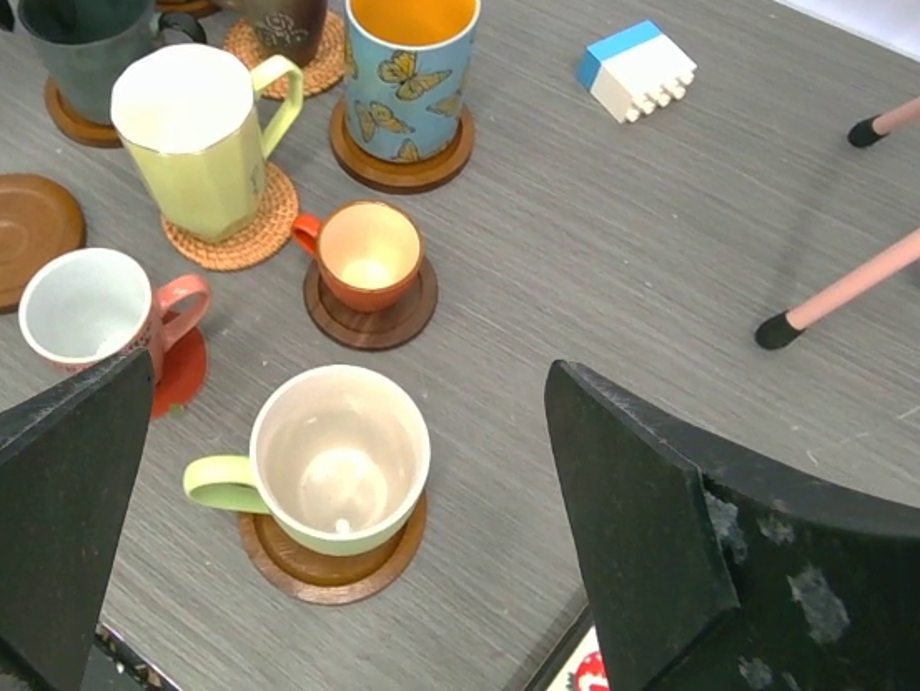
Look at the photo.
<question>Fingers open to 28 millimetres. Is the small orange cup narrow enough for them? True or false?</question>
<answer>false</answer>
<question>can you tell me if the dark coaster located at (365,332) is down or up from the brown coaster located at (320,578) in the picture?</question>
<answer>up</answer>
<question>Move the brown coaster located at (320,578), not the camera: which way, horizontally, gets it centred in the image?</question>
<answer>right</answer>
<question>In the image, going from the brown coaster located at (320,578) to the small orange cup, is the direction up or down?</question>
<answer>up</answer>
